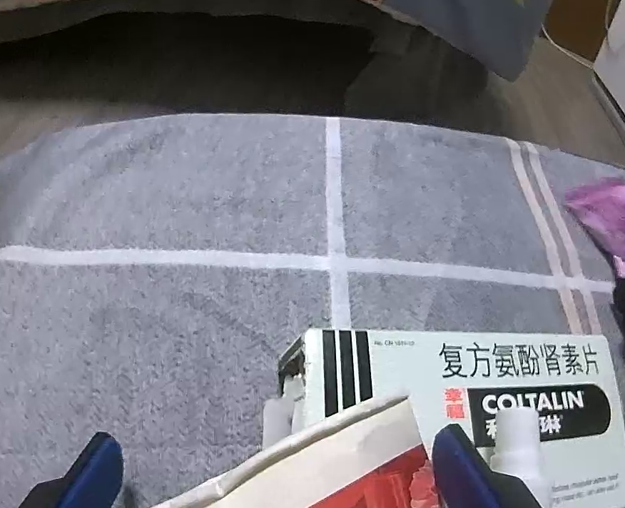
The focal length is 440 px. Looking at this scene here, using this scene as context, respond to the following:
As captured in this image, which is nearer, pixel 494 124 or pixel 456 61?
pixel 456 61

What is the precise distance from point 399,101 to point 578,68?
0.949 m

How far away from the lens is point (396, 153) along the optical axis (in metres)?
0.232

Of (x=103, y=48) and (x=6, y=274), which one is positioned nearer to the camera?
(x=6, y=274)

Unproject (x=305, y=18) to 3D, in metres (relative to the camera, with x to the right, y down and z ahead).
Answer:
(-0.004, -0.340, 0.567)

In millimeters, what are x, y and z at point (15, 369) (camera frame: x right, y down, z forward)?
(-108, 38, 129)

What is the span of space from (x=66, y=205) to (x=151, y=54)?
2.300ft

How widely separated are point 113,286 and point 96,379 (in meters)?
0.039

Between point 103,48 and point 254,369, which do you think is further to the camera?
point 103,48

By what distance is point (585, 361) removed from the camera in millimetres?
144

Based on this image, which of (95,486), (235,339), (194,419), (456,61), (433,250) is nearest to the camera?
(95,486)

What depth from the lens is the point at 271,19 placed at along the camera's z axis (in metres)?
0.891

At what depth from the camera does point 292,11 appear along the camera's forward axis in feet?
1.840

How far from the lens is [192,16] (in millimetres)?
875

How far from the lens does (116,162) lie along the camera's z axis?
0.660ft

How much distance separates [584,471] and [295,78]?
2.371 feet

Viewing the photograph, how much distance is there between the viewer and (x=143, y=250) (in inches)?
6.73

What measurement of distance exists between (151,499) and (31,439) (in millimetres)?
47

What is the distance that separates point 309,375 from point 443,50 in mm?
589

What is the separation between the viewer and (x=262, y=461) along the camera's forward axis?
9.4cm

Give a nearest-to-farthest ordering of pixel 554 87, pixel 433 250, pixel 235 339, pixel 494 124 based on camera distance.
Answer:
1. pixel 235 339
2. pixel 433 250
3. pixel 494 124
4. pixel 554 87

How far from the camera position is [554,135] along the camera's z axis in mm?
766

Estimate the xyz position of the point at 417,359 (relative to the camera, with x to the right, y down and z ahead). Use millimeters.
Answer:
(34, 33, 137)
